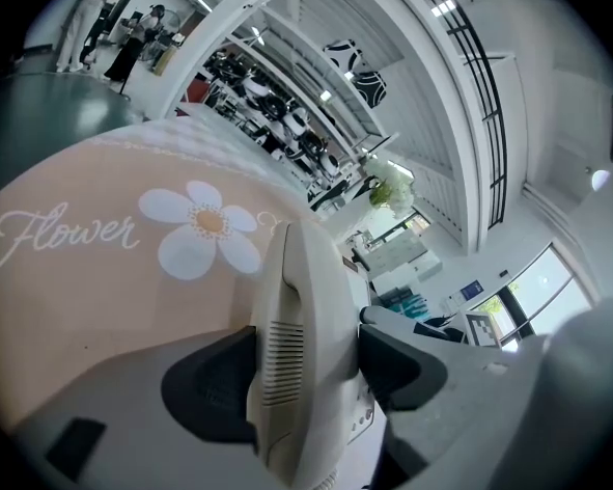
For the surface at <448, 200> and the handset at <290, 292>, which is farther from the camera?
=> The surface at <448, 200> sits farther back.
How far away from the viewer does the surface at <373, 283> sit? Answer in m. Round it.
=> It's about 3.59m away.
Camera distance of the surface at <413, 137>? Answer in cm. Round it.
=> 239cm or so.
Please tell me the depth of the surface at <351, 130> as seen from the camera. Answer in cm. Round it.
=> That's 530cm.
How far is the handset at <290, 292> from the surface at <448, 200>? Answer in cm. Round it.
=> Roughly 424cm in a straight line.
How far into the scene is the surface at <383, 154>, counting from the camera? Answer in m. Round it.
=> The surface at <383, 154> sits about 3.98m away.
